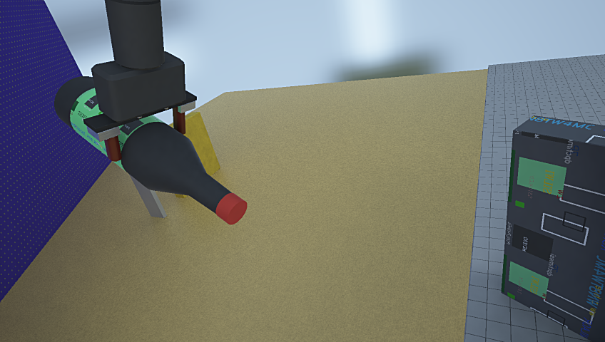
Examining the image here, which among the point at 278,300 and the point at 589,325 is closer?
the point at 589,325

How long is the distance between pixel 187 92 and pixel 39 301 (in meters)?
2.53

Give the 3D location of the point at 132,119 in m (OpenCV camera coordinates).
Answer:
(-0.184, -0.056, 0.378)

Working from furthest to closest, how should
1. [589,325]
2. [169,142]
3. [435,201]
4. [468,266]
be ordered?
[435,201] > [468,266] > [589,325] > [169,142]

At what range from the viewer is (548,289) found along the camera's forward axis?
0.49 meters

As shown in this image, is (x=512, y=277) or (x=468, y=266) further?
(x=468, y=266)

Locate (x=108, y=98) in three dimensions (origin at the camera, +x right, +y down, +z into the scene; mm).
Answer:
(-192, -72, 346)

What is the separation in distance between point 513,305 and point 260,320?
1409 millimetres

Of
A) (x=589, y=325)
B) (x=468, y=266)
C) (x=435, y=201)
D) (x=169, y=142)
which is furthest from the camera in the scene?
(x=435, y=201)

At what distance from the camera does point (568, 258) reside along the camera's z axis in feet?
1.47

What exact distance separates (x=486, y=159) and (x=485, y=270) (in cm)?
39.9

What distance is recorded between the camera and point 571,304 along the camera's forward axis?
472 millimetres

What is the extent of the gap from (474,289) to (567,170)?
26.9cm

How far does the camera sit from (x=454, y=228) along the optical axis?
2.00 metres

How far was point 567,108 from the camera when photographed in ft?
3.47

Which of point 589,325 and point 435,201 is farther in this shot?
point 435,201

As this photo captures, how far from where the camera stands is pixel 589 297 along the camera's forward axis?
0.45m

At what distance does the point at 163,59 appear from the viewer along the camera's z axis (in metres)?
0.36

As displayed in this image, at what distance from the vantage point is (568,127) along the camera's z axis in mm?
407

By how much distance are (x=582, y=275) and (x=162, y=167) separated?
20.78 inches

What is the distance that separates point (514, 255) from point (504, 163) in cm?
44.0

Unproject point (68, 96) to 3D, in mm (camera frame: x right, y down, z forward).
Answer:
(-300, -96, 448)

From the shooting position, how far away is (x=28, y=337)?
6.474 feet
